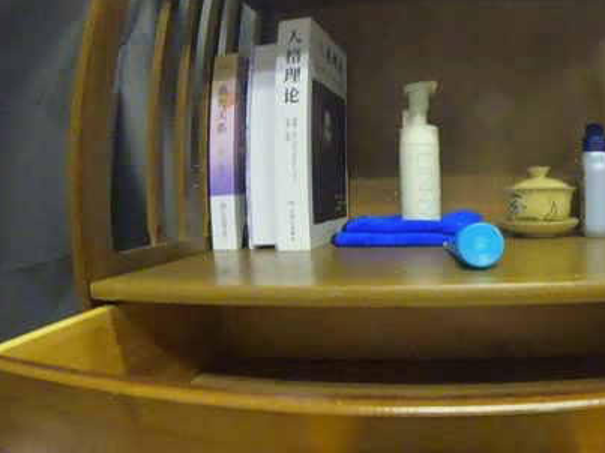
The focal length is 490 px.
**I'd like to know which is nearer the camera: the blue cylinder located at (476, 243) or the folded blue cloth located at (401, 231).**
the blue cylinder

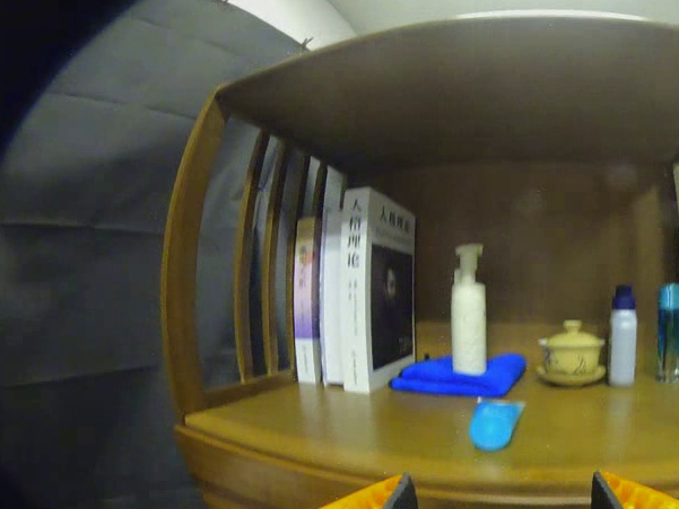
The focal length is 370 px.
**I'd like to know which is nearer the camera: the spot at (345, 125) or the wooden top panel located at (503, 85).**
the wooden top panel located at (503, 85)

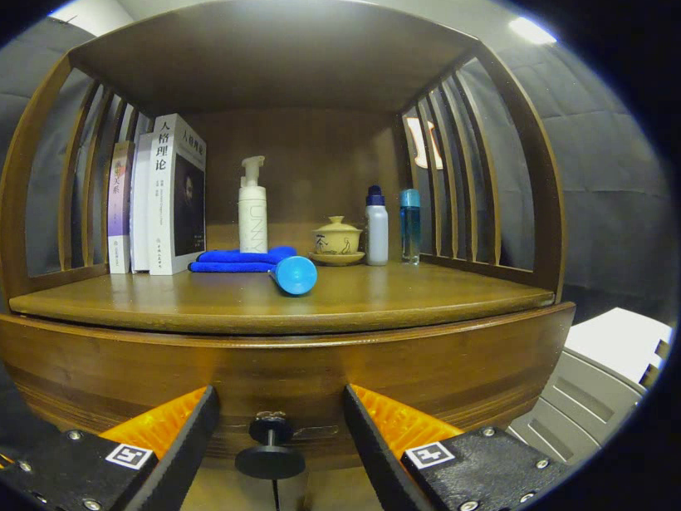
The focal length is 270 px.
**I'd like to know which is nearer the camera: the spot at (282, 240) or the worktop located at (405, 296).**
the worktop located at (405, 296)

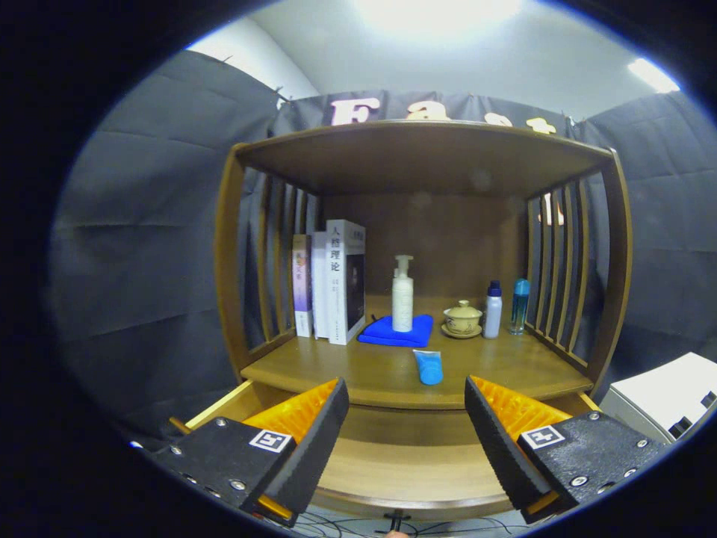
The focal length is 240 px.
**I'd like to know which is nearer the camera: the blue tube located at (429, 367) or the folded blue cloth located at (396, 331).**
the blue tube

